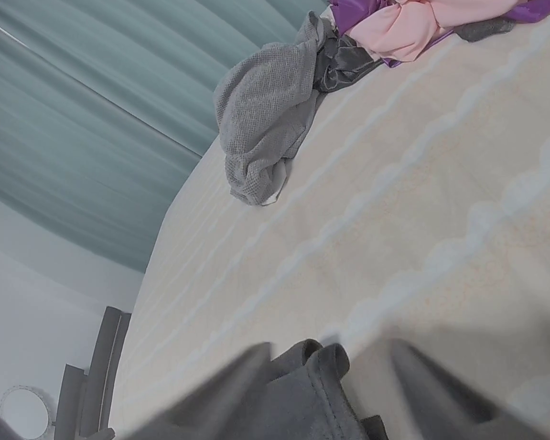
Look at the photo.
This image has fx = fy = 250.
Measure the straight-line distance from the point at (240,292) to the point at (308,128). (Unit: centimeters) 22.1 cm
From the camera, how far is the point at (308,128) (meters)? The point at (308,128) sits about 0.317 m away.
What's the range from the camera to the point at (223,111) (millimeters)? I'd estimate 355 mm.
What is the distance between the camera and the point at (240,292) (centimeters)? Approximately 26.6 cm.
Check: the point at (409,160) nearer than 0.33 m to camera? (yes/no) Yes
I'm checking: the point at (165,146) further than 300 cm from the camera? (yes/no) No
